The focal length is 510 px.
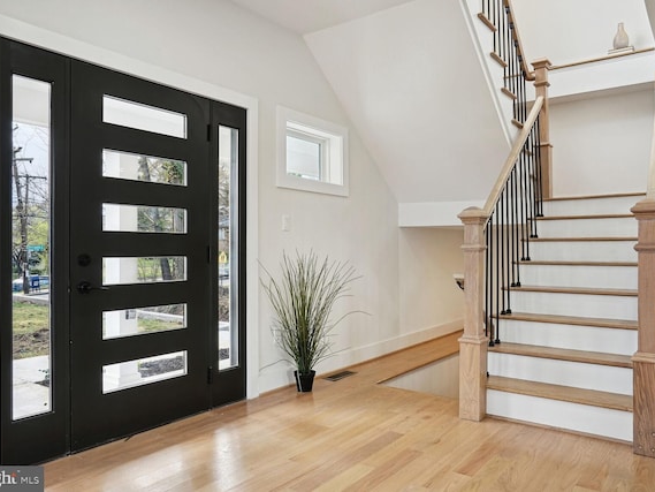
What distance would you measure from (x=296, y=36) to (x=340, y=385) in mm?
2727

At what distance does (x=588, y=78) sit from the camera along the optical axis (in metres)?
5.01

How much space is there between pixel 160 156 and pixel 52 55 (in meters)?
0.74

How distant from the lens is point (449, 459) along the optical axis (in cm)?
253

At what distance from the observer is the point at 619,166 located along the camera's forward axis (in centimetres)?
524

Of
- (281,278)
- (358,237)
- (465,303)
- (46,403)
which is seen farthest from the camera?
(358,237)

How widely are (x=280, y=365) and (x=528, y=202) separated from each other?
2447 mm

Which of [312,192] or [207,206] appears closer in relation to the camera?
[207,206]

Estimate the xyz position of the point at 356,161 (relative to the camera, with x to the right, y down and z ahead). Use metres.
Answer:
(0.26, -0.76, 4.67)

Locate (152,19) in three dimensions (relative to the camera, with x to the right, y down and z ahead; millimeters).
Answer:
(-1019, -1321, 3009)

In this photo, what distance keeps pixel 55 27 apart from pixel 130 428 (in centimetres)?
214

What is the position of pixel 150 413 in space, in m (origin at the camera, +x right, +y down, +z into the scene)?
(-1.02, 0.96, 2.98)

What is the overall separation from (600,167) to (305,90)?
3.30m

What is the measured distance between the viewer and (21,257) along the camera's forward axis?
8.05 feet

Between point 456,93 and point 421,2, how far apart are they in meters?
0.75

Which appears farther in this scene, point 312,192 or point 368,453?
point 312,192

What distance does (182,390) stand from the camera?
316 cm

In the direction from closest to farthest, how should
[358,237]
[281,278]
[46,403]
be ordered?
[46,403], [281,278], [358,237]

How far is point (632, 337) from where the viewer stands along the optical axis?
120 inches

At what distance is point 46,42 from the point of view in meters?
2.51

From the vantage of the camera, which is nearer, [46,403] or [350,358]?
[46,403]

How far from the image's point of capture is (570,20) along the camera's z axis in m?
5.46

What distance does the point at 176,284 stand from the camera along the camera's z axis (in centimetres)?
314
